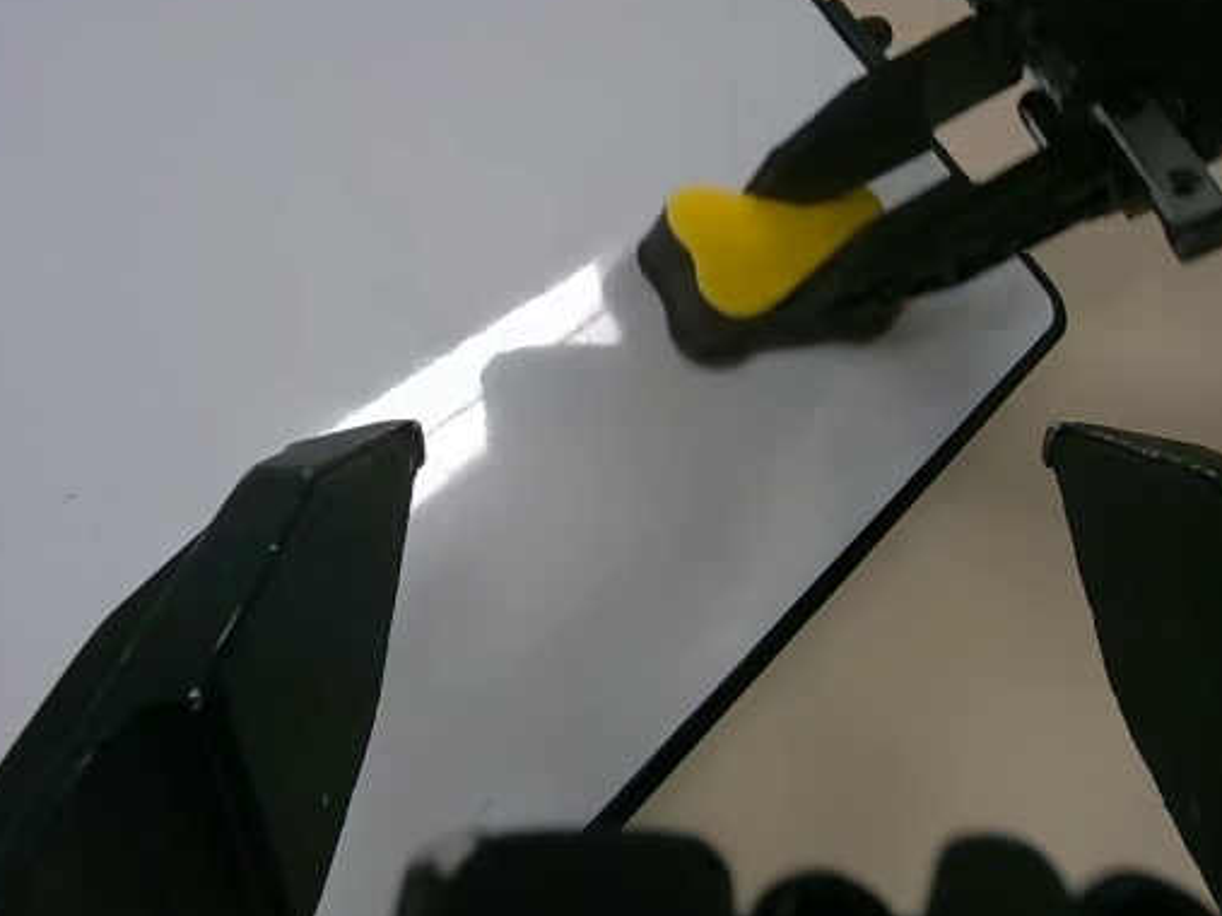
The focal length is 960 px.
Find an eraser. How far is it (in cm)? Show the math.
Pixel: (745, 249)
Edges: (751, 196), (779, 345)
Span in the image = √((779 − 751)² + (345 − 196)²) = 152 px
Real span ≈ 3.6 cm
Distance from the camera = focal length × real span ÷ span in the image = 960 × 3.6 ÷ 152 = 22.7 cm
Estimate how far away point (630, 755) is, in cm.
17.2
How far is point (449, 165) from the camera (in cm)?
20.6
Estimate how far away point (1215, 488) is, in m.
0.076
